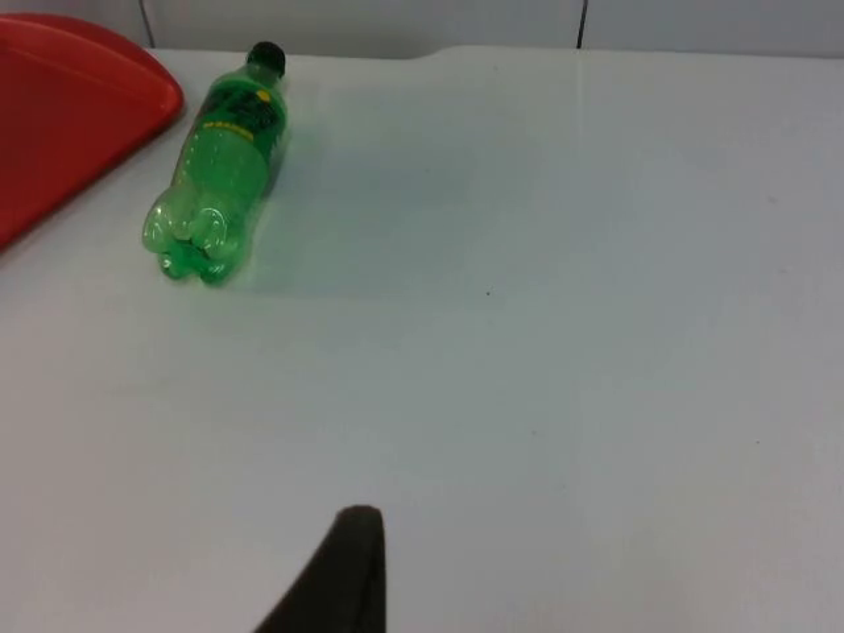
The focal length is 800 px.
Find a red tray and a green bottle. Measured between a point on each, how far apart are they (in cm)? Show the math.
Red tray: at (86, 98), depth ≈ 66.9 cm
Green bottle: at (198, 227), depth ≈ 50.5 cm
Offset in the image plane ≈ 18.8 cm
Depth offset = 66.9 - 50.5 = 16.4 cm
Total distance = √(offset in the image plane² + depth offset²) = √(18.8² + 16.4²) = 24.9 cm
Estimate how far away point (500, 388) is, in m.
0.48
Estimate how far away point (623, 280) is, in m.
0.53
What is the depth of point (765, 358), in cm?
49.0
